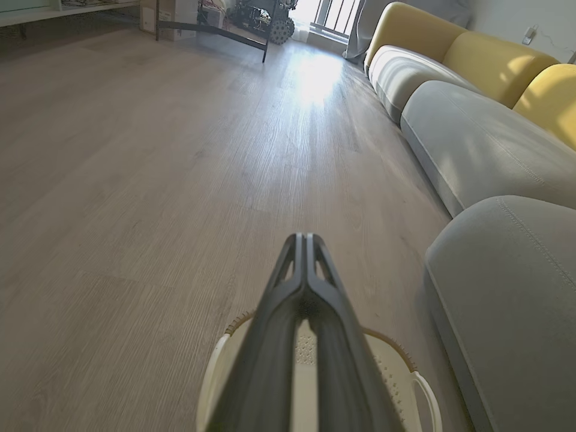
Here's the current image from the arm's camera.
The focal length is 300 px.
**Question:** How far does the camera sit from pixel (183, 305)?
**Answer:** 58.4 cm

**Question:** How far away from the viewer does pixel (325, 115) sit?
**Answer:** 161.5 cm

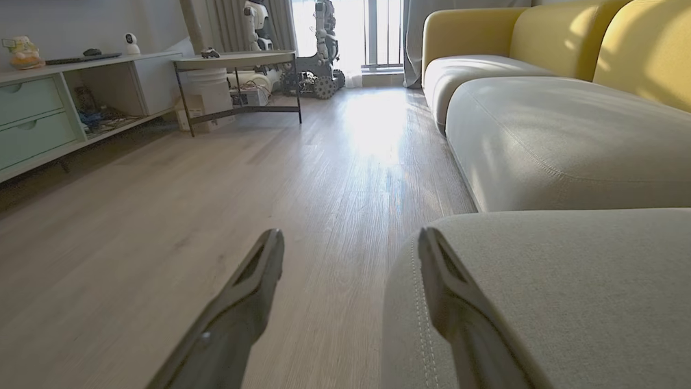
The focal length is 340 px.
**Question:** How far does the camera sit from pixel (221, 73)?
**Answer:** 229.1 cm

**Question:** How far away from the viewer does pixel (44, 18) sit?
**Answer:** 174.7 cm

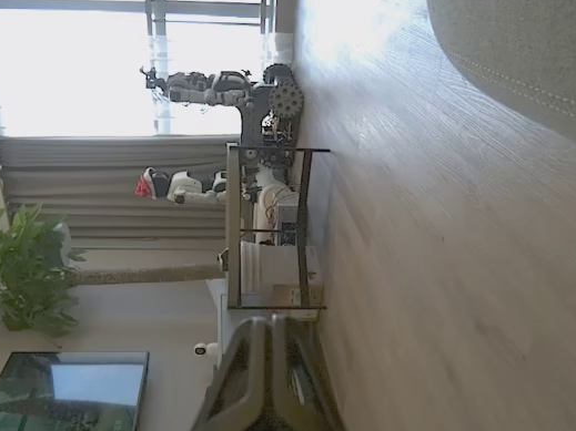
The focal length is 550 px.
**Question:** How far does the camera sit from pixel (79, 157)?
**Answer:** 396.4 cm

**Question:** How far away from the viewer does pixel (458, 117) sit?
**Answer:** 114.3 cm

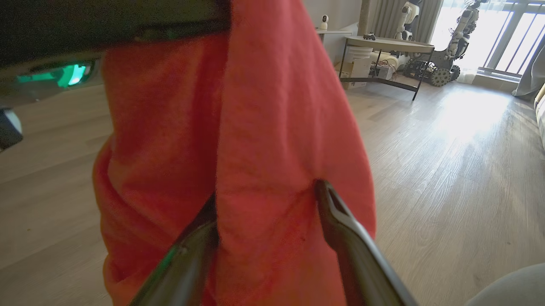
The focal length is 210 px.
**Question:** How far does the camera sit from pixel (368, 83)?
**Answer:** 246.6 cm

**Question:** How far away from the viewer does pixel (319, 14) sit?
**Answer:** 229.9 cm

